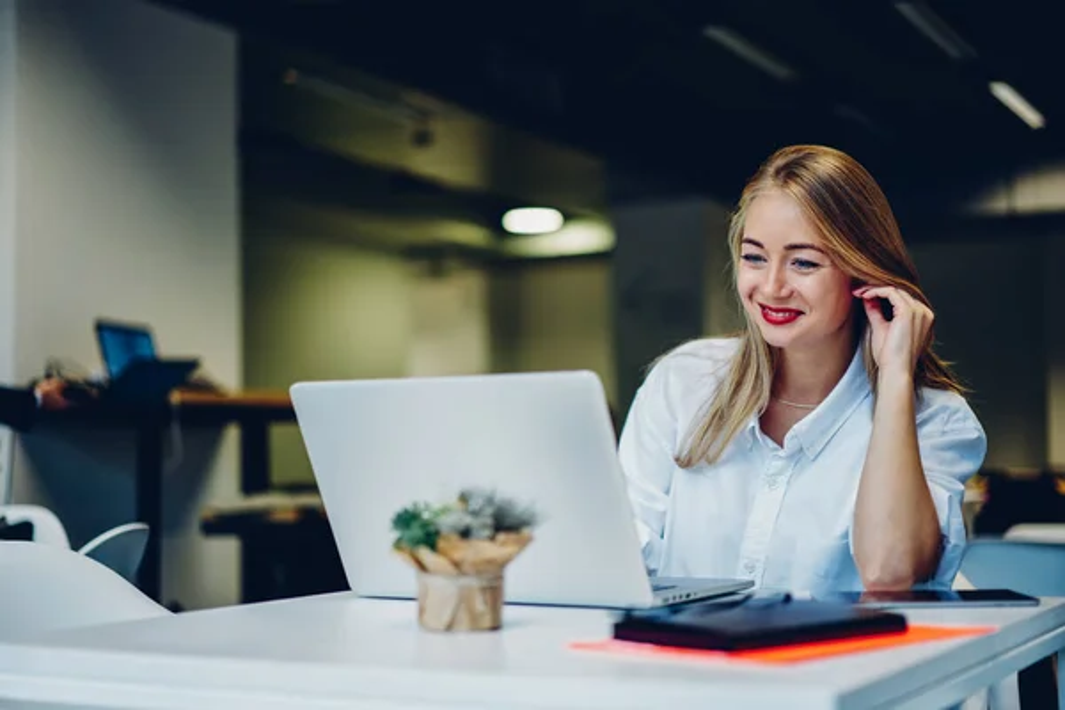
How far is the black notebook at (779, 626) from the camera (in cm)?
114.9
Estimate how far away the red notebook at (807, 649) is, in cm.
113.3
